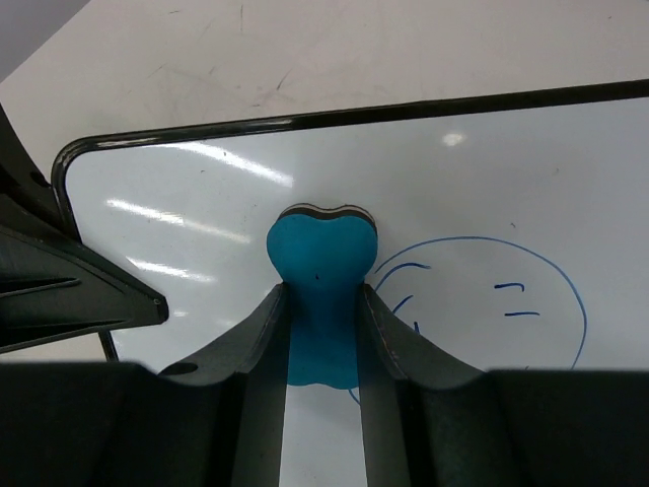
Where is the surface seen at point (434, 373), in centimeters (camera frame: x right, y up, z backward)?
(1.9, -2.2, -7.0)

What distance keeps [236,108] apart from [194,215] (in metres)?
0.220

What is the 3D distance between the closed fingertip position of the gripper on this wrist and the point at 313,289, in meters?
0.004

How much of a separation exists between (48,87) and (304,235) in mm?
407

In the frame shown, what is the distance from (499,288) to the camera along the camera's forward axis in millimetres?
161

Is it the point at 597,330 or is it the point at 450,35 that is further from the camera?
the point at 450,35

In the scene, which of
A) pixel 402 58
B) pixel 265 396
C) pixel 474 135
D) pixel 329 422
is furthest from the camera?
pixel 402 58

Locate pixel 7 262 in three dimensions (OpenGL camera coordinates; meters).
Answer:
(-0.130, -0.005, -0.160)

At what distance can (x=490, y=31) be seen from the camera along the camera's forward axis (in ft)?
1.134

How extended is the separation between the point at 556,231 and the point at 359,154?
3.25 inches

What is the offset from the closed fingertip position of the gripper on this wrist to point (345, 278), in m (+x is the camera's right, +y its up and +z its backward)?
(0.009, 0.006, -0.001)

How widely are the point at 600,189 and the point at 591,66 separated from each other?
0.243m

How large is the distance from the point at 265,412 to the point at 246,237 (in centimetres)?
9.9

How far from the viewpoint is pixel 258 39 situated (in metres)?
0.384

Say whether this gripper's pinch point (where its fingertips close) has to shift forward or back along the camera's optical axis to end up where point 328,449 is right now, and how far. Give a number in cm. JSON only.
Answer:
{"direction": "forward", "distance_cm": 5.1}

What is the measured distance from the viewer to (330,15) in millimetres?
381

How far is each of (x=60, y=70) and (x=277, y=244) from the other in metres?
0.408

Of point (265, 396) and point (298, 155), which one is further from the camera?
point (298, 155)

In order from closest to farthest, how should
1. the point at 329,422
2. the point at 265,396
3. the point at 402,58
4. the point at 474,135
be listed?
the point at 265,396
the point at 474,135
the point at 329,422
the point at 402,58

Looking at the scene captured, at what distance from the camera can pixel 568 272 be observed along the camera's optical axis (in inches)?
6.17

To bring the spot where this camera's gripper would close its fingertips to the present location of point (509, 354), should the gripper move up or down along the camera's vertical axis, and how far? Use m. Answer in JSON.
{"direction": "down", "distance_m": 0.028}

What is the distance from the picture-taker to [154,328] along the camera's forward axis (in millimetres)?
186

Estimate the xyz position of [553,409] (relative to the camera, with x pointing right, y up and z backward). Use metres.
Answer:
(0.019, -0.013, -0.033)

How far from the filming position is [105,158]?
16.3 cm

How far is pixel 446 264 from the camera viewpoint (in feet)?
0.525

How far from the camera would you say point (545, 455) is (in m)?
0.031

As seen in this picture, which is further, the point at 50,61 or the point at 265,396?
the point at 50,61
